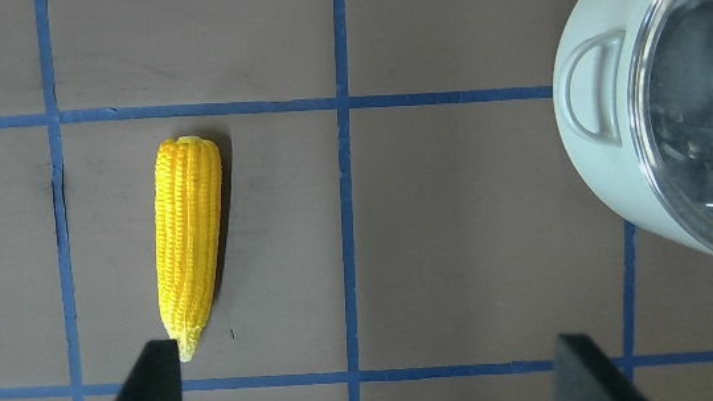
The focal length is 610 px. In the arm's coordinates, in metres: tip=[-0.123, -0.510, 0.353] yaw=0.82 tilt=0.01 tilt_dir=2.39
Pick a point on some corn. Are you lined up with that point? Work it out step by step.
Corn: at (188, 244)
Going straight down, the gripper lands at: (329, 161)
Gap right in the image ≈ -0.112 m
Gap up in the image ≈ -0.058 m
Image right, in the arm's axes = (cos(yaw), sin(yaw)) = (cos(0.82), sin(0.82)) = (0.682, 0.731)
Image up, in the arm's axes = (-sin(yaw), cos(yaw)) = (-0.731, 0.682)
Move = gap right × image right + gap up × image up = -0.112 × (0.682, 0.731) + (-0.058) × (-0.731, 0.682) = (-0.034, -0.121) m
Target = tip + move = (-0.123, -0.510) + (-0.034, -0.121) = (-0.157, -0.631) m
Distance to move = √((-0.034)² + (-0.121)²) = 0.126 m
Lined up (within 0.02 m)? 0.126 ≥ 0.02, so no
